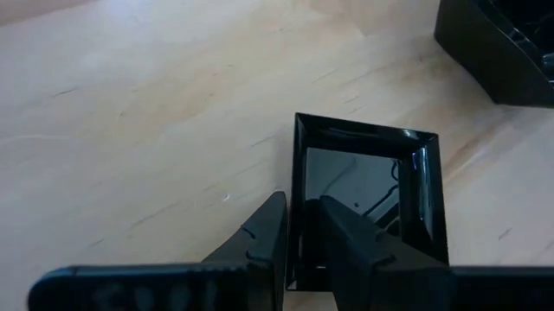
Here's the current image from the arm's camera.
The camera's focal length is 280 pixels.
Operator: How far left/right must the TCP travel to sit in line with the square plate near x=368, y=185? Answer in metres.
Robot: Right 0.026 metres.
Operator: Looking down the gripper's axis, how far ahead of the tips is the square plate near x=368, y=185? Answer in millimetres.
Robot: Around 7 millimetres.
